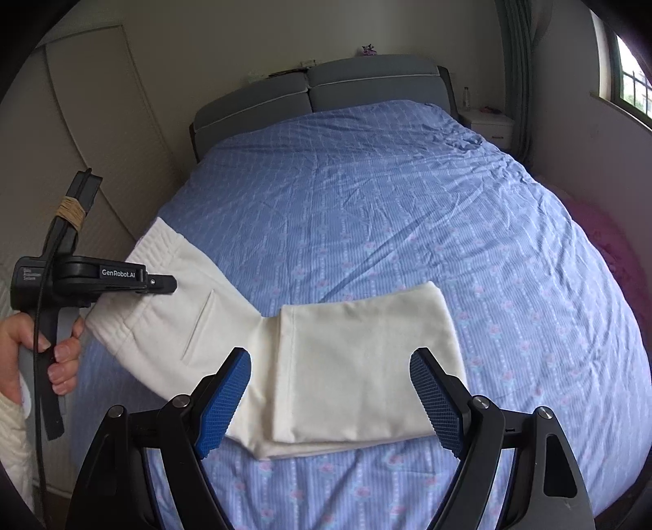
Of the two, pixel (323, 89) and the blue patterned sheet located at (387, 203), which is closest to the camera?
The blue patterned sheet located at (387, 203)
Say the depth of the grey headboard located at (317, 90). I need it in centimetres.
Approx. 127.1 centimetres
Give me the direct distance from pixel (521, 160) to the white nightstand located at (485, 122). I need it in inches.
Approx. 16.4 inches
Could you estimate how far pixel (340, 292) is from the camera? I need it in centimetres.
Approx. 48.6 centimetres
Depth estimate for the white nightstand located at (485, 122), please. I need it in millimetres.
Approx. 1256 millimetres
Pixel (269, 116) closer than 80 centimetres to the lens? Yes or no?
No
